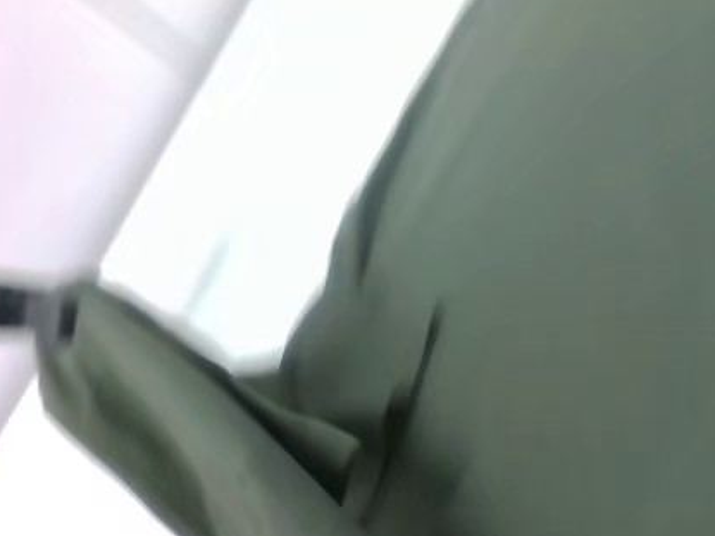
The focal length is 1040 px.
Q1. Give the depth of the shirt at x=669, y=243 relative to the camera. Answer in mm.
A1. Around 403 millimetres.

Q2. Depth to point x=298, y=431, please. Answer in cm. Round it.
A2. Its depth is about 44 centimetres.

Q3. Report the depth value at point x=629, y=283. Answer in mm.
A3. Somewhere near 409 millimetres.

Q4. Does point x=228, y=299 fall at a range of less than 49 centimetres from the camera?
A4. Nope.

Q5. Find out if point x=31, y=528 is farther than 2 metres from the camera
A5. Nope.

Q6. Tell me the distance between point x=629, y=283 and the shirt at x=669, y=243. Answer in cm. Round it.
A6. It comes to 2 centimetres.

